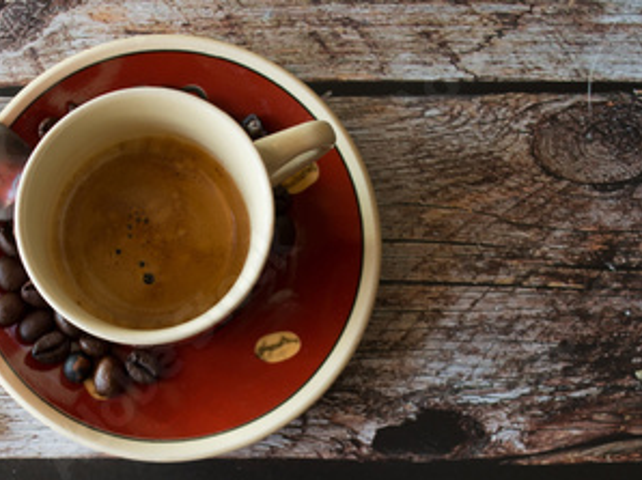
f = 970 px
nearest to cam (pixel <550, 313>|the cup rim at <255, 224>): cup rim at <255, 224>
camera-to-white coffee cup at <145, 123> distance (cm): 26
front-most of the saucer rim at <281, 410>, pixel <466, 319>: saucer rim at <281, 410>
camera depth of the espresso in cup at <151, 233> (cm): 28
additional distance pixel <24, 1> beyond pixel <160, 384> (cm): 5
